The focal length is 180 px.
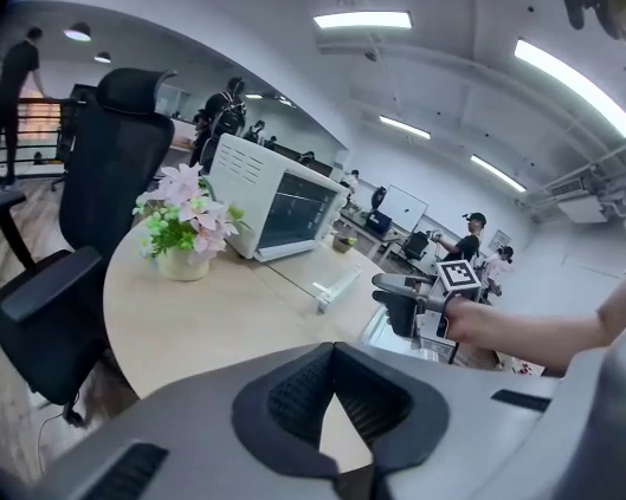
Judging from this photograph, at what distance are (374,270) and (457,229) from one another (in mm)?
4537

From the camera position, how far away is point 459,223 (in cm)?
371.3

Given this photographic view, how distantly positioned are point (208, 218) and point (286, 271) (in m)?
0.285

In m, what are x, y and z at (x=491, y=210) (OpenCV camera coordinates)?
(4.448, -1.054, 3.180)

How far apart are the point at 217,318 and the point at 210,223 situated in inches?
6.32

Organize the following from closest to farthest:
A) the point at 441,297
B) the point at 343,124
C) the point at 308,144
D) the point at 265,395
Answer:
the point at 265,395, the point at 441,297, the point at 343,124, the point at 308,144

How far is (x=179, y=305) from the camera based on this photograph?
0.266 metres

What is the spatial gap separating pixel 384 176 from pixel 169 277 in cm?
551.9

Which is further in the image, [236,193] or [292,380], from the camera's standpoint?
[236,193]

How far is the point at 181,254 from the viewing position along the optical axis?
27.3 centimetres

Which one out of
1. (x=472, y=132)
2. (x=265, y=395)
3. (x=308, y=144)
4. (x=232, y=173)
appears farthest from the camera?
(x=308, y=144)

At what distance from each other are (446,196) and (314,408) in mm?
5358

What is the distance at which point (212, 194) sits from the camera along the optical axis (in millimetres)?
318

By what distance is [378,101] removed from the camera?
11.503ft

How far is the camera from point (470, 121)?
221.3 cm

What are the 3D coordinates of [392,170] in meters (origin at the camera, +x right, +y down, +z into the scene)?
(2.247, -2.329, 4.621)

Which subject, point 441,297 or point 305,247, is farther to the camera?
point 305,247

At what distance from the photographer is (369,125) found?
15.684 ft

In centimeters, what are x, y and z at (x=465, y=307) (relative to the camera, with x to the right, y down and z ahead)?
(24.1, 9.1, 21.5)

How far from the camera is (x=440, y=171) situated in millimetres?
3844

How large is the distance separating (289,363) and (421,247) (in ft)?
15.214

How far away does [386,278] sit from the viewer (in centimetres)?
31.9
